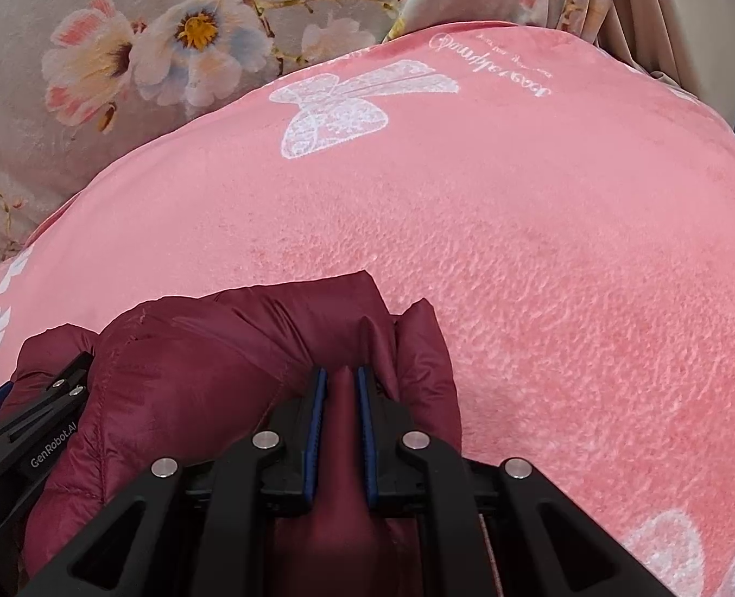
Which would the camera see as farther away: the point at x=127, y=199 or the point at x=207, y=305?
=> The point at x=127, y=199
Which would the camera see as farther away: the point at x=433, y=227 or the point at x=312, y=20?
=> The point at x=312, y=20
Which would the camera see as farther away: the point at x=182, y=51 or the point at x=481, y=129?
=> The point at x=182, y=51
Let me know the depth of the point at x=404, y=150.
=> 243 millimeters
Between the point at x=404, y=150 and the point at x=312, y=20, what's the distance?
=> 364 millimeters
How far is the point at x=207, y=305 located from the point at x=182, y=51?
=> 466 millimeters
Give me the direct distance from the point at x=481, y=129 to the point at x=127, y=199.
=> 395 millimeters
